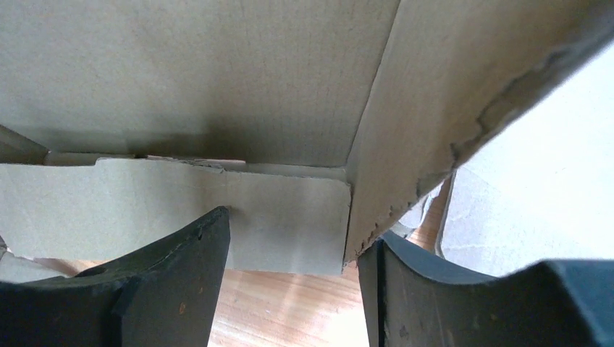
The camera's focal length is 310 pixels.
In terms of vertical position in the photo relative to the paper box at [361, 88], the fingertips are further down.
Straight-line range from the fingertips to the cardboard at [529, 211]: 13.6 cm.
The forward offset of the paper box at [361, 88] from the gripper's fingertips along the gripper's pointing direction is 1.2 cm.
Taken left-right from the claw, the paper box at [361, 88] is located 2.6 cm to the right.
